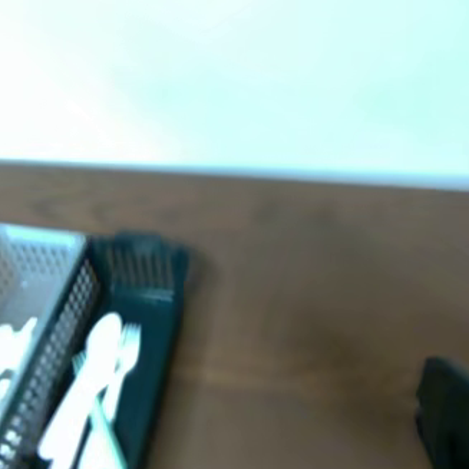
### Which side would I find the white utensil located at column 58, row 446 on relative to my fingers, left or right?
Pretty sure it's left.

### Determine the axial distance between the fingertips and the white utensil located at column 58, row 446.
Approximately 25.1 centimeters.

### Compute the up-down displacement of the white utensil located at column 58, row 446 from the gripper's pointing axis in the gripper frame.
32.9 centimeters down relative to the gripper axis.

